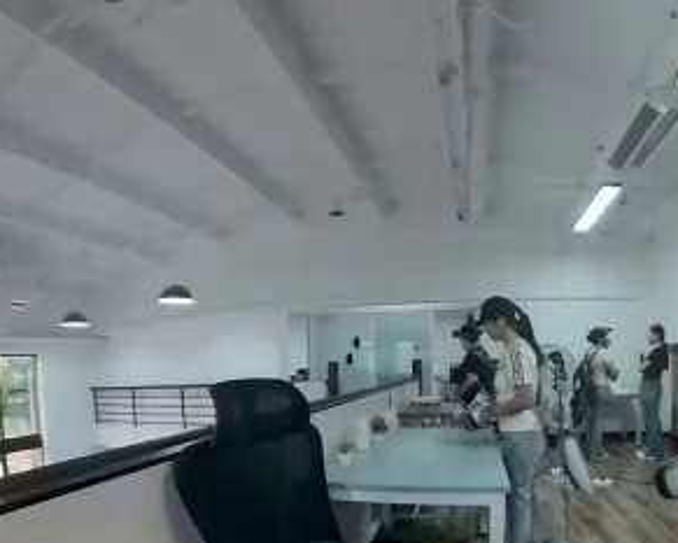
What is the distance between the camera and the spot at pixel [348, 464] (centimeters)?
136 centimeters.
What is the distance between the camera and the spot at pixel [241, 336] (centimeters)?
610 centimeters.
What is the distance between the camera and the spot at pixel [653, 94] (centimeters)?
179 centimeters.
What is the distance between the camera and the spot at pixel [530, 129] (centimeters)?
336 centimeters.
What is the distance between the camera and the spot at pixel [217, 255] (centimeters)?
664 centimeters.
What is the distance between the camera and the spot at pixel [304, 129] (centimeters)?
418 centimeters.
